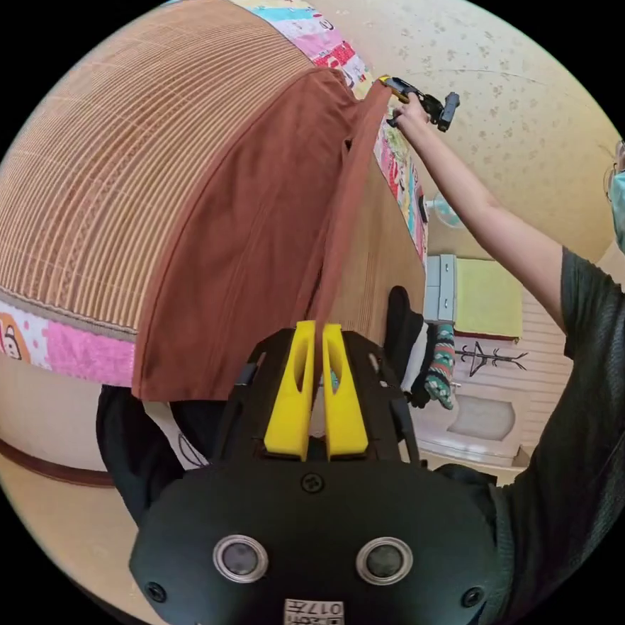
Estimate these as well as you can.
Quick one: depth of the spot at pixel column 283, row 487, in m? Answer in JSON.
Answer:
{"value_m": 0.042}
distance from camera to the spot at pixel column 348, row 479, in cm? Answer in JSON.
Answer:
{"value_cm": 4.3}
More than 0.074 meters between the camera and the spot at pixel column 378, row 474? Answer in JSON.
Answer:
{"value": false}
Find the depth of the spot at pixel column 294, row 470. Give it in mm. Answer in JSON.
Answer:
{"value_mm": 46}
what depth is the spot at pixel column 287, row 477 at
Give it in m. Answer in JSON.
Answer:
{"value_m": 0.044}
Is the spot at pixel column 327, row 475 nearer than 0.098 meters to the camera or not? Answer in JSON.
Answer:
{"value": true}
